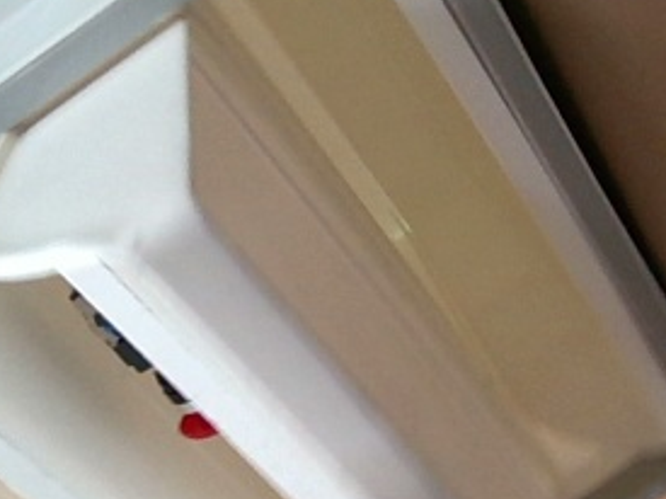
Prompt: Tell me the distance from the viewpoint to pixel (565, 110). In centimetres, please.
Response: Approximately 32.1 centimetres

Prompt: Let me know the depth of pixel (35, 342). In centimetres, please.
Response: Approximately 38.2 centimetres

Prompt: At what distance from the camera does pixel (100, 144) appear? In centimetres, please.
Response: Approximately 22.6 centimetres

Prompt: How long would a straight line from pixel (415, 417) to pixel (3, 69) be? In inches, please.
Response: Approximately 6.7 inches

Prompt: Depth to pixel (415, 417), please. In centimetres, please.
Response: Approximately 20.2 centimetres

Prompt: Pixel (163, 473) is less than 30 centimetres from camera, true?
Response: No

